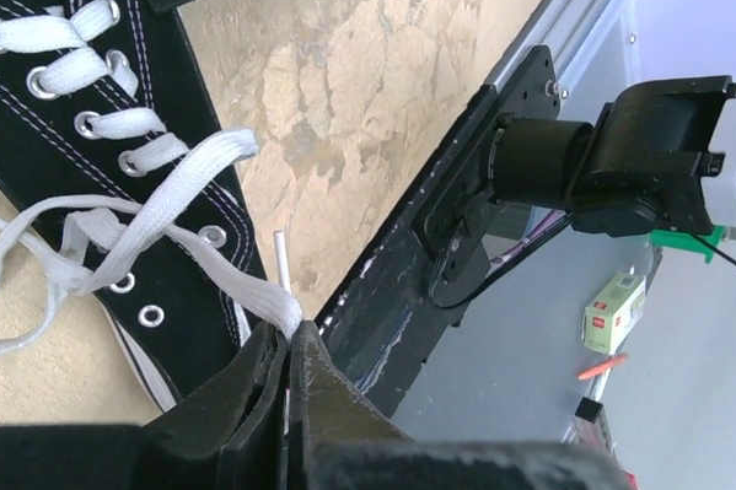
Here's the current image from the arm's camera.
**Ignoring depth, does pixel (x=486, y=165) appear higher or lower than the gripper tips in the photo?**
higher

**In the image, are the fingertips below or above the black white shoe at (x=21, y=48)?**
below

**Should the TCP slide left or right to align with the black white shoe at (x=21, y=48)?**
left

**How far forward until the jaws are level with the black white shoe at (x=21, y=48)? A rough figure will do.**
about 2 inches

